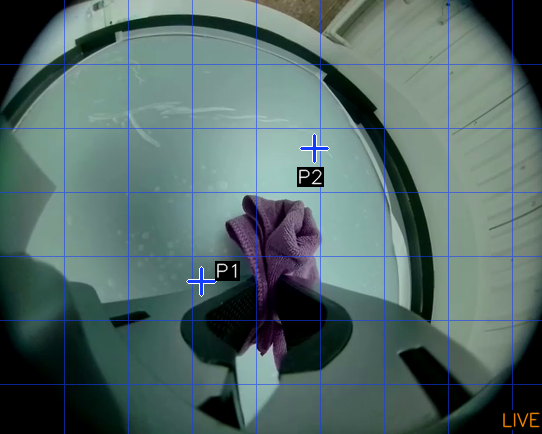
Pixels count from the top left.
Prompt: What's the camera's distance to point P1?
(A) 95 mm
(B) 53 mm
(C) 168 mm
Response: (A) 95 mm

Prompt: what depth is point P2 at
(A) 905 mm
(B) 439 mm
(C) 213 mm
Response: (C) 213 mm

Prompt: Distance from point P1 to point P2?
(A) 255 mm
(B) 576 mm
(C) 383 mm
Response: (A) 255 mm

